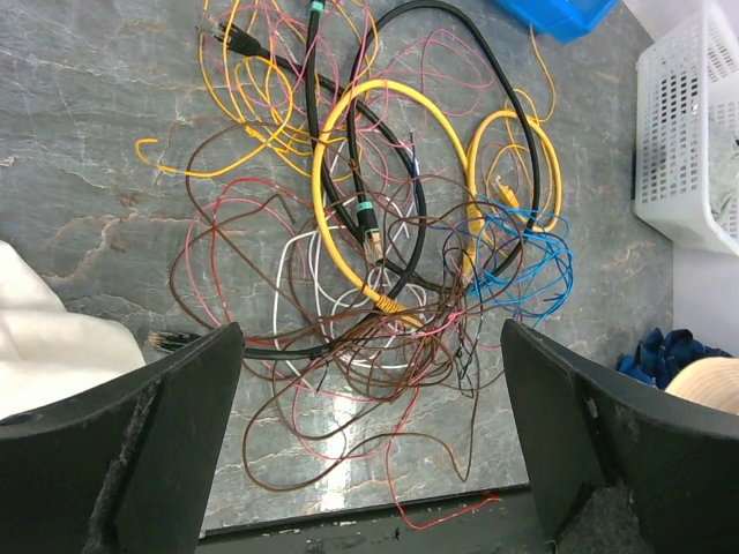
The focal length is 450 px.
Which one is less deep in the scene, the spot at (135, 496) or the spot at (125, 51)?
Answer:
spot at (135, 496)
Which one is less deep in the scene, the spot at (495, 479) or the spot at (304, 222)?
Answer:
spot at (304, 222)
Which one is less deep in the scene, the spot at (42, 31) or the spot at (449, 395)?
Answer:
spot at (42, 31)
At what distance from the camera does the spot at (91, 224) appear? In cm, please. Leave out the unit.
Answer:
24.0
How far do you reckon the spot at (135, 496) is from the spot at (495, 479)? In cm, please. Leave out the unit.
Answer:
41.6
